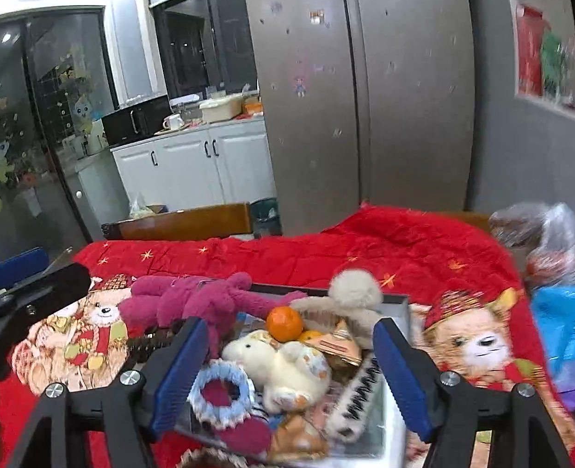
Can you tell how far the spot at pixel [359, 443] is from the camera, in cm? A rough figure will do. 20
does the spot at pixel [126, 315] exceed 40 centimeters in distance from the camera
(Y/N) N
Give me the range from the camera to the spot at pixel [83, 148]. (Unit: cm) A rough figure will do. 189
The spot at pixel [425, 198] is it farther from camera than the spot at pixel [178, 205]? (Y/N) N
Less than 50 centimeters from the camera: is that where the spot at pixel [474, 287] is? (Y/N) Y
